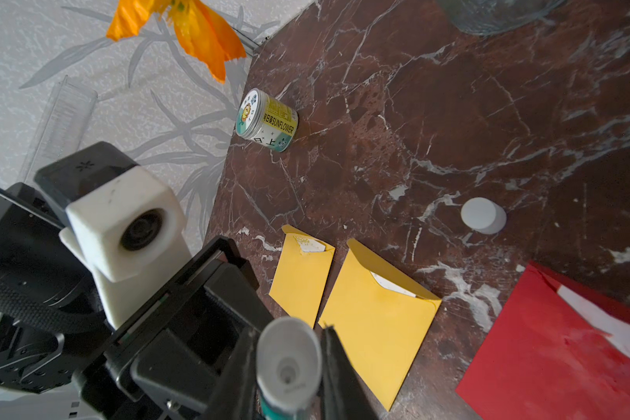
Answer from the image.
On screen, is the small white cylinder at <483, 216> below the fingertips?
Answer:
No
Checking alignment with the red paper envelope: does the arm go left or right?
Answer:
Right
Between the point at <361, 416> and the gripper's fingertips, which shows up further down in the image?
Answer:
The point at <361, 416>
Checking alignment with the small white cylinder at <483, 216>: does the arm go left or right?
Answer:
Right
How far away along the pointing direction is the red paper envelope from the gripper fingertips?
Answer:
39 millimetres
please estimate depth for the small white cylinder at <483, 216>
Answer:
200 millimetres
